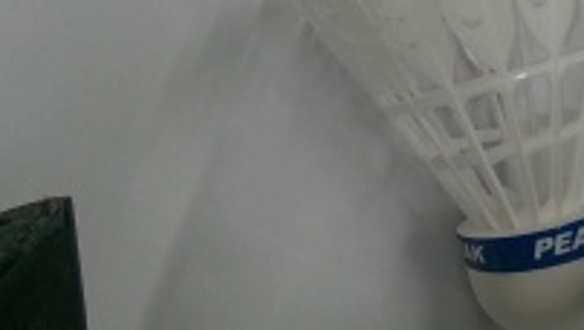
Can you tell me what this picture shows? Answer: A white shuttlecock with a blue band lies against a plain pale grey surface, with a dark object poking in at the lower left.
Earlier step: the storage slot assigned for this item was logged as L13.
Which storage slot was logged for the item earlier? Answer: Slot L13
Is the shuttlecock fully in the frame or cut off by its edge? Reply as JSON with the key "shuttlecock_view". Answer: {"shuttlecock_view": "cut off"}
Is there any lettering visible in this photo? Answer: Yes, there is white lettering on the blue band.
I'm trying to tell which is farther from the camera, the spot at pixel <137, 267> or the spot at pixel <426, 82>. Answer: spot at pixel <137, 267>
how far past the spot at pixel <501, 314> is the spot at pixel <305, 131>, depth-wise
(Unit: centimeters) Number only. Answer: 2.6
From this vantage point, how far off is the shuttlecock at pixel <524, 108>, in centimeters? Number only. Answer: 9.6
